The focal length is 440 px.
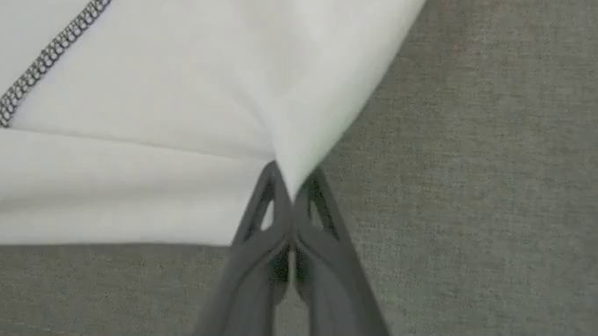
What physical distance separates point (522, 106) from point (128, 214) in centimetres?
12.8

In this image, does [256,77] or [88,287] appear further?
[88,287]

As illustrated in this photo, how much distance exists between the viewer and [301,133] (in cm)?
11.7

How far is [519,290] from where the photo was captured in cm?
12.9

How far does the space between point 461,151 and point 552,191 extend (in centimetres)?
2.8

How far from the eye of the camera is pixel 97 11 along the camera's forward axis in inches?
5.87

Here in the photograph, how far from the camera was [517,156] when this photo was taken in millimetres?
132

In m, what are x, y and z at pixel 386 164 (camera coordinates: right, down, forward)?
(0.027, -0.001, 0.136)

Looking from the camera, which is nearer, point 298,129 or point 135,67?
point 298,129

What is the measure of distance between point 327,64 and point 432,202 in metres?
0.052

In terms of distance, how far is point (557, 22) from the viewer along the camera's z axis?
0.448ft

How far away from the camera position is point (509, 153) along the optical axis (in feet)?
0.433

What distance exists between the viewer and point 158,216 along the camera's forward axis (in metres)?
0.139

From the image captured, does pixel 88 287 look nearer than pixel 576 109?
No

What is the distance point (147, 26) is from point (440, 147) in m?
0.105

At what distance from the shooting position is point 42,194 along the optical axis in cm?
13.9

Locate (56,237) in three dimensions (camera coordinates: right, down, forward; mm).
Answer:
(-81, 23, 146)

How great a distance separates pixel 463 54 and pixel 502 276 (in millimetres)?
68

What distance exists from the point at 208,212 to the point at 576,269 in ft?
0.355

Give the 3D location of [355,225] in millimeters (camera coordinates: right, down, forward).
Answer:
(17, 17, 136)

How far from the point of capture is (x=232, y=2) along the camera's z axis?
13.8cm
